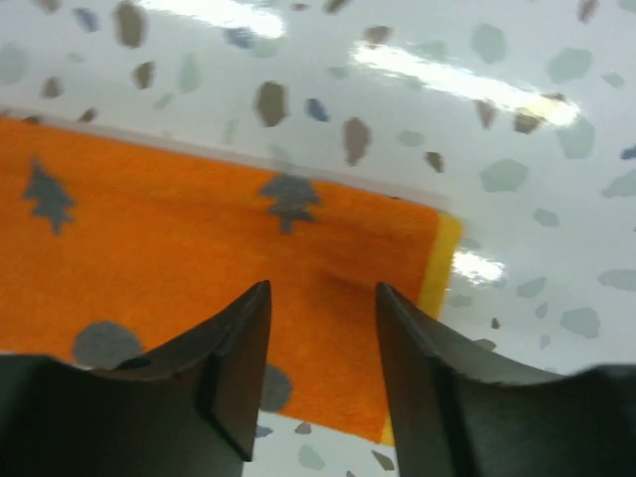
### Find the distance between point [36, 155] and the camera.
Around 0.177 meters

### In this picture, how far from the camera is point [79, 220]?
Around 0.189 meters

### So how far away from us is point [511, 322] in this picture?
Around 0.189 meters

